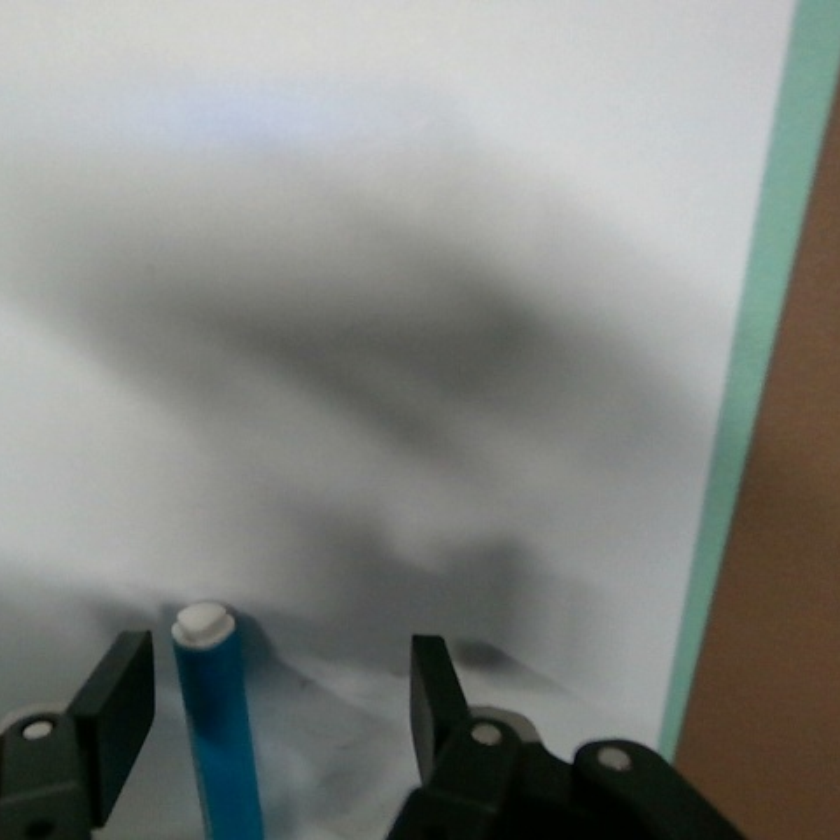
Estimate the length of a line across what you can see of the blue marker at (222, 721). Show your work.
True size ≈ 1.5 cm
Edges: (188, 726), (249, 718)
Size in pixels = sqrt((249 - 188)^2 + (726 - 718)^2) = 62 px
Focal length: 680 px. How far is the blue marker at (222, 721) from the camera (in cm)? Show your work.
Depth = focal length * true size / size in pixels = 680 * 1.5 / 62 = 16.5 cm
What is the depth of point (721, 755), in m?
0.169
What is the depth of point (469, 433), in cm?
15.2
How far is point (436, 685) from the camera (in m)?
0.130
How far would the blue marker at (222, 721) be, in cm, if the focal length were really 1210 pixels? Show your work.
Depth = focal length * true size / size in pixels = 1210 * 1.5 / 62 = 29.3 cm
